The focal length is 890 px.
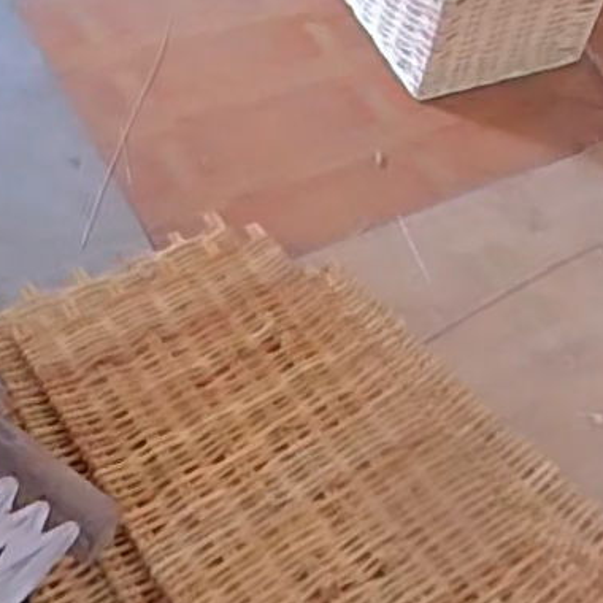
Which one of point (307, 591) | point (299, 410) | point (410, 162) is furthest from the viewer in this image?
point (410, 162)

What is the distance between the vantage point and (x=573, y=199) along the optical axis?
3.653 ft

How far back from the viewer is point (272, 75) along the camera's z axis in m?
1.194

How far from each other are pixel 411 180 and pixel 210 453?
0.486 m

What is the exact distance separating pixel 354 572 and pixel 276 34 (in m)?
0.774

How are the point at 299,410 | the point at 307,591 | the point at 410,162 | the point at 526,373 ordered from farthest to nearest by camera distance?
the point at 410,162, the point at 526,373, the point at 299,410, the point at 307,591

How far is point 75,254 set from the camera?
0.984 metres

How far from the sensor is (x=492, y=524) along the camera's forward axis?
784mm

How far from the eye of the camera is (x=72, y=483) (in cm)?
53.0

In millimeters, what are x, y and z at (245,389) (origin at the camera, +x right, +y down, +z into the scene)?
(-52, 80, 819)

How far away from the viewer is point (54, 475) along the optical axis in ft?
1.742

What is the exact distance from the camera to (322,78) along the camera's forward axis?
1.199m

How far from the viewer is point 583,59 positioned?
124.9 cm

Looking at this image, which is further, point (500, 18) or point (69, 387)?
point (500, 18)

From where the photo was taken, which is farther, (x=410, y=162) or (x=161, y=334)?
(x=410, y=162)

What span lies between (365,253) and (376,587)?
40.7cm

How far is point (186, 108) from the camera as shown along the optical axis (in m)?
1.133

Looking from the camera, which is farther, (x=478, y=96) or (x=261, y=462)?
(x=478, y=96)

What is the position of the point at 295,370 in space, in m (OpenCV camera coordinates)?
(-0.006, 0.064, 0.838)

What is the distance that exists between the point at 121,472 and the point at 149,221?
1.212 feet

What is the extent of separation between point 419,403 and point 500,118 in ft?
1.612

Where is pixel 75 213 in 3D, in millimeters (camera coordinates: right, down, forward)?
(-262, -102, 1013)

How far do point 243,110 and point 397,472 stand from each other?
55.1 centimetres
